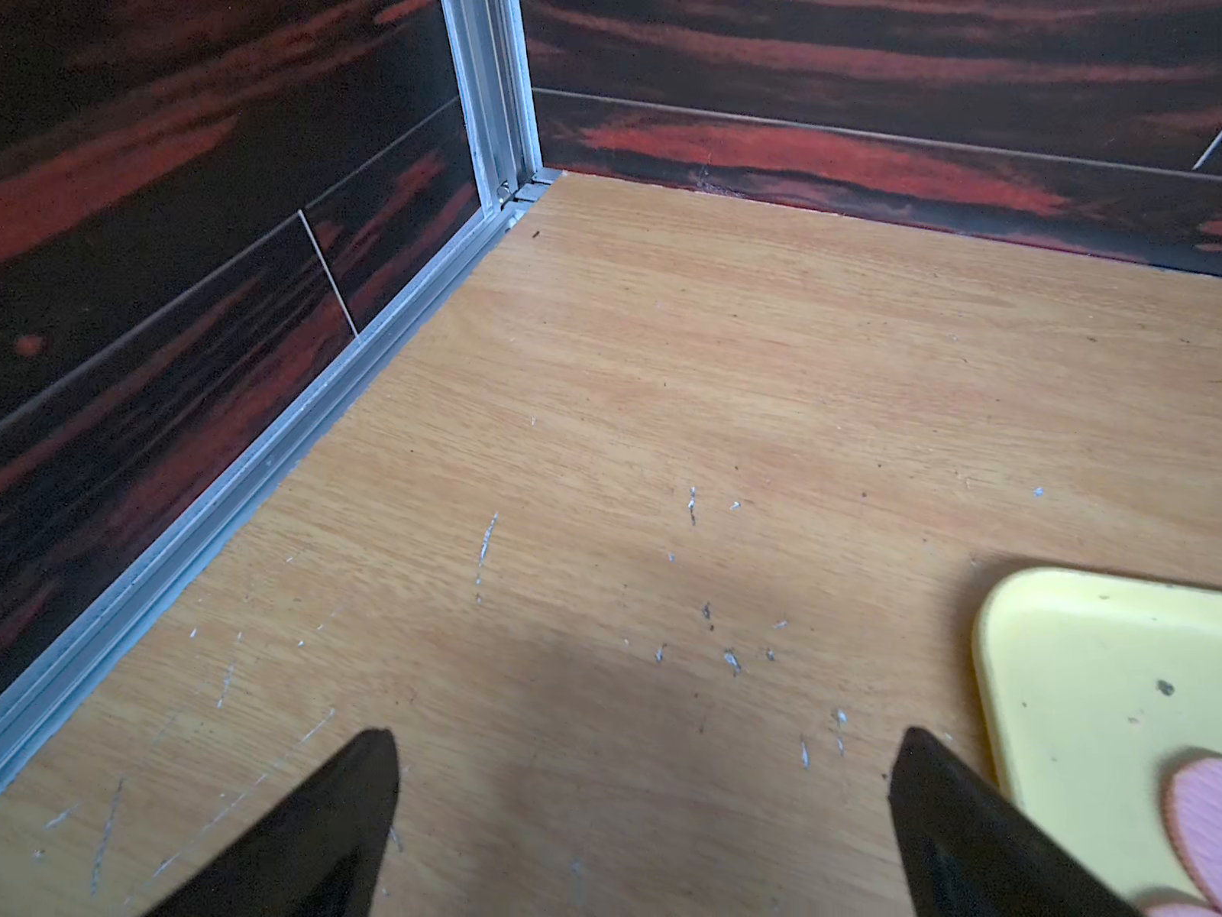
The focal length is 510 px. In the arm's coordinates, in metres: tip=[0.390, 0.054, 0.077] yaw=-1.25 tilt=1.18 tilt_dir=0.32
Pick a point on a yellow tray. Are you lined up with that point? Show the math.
Yellow tray: at (1132, 676)
Spot straight below the gripper: (631, 820)
Gap right in the picture ≈ 0.166 m
Gap up in the picture ≈ 0.037 m
Picture right, in the arm's axes = (cos(yaw), sin(yaw)) = (cos(-1.25), sin(-1.25)) = (0.315, -0.949)
Picture up, in the arm's axes = (-sin(yaw), cos(yaw)) = (0.949, 0.315)
Move = gap right × picture right + gap up × picture up = 0.166 × (0.315, -0.949) + 0.037 × (0.949, 0.315) = (0.087, -0.146) m
New position = tip + move = (0.390, 0.054) + (0.087, -0.146) = (0.477, -0.092) m
Distance to move = √(0.087² + (-0.146)²) = 0.170 m
Lined up (within 0.02 m)? 0.170 ≥ 0.02, so no
